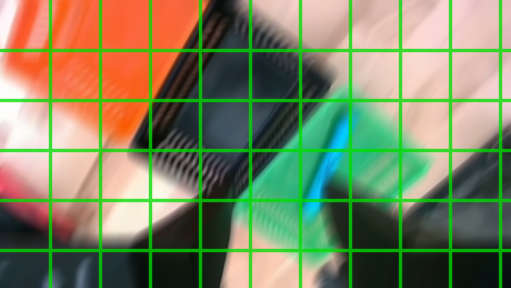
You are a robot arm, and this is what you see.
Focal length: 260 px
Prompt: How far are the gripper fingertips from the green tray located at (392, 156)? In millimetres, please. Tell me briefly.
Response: My estimate: 196 millimeters.

